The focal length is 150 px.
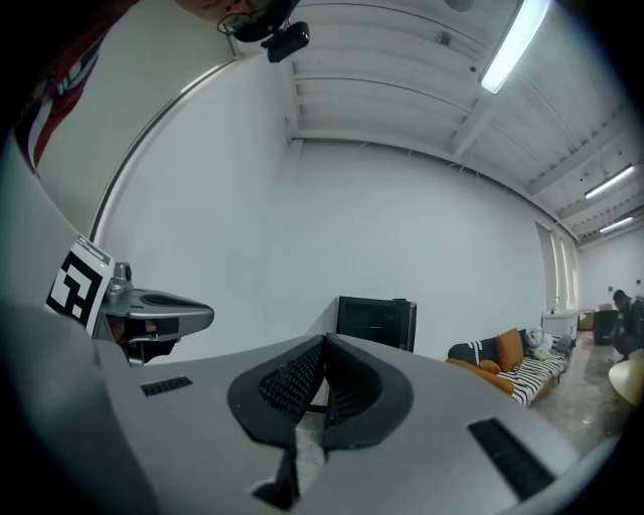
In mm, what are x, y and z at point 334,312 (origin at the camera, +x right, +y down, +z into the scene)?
(91, 474, 1254)

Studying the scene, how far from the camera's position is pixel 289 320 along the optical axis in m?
1.241

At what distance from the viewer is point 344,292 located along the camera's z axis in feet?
4.252

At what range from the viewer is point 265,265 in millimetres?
1359

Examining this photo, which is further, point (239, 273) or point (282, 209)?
point (282, 209)

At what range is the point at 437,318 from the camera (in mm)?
1211

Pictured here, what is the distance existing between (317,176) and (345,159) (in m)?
0.441

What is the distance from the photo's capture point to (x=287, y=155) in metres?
1.635

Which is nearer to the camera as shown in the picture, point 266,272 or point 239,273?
point 239,273

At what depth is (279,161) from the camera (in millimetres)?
1497

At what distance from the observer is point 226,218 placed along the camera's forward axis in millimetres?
819

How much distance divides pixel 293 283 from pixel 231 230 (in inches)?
26.50

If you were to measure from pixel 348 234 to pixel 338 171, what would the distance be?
799 mm

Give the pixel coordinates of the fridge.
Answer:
[376,322]

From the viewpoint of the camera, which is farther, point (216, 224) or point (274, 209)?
point (274, 209)

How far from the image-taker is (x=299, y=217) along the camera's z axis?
4.824 feet

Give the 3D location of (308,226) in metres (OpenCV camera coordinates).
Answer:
(-0.151, -0.294, 1.446)

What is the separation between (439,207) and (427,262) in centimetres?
71.6
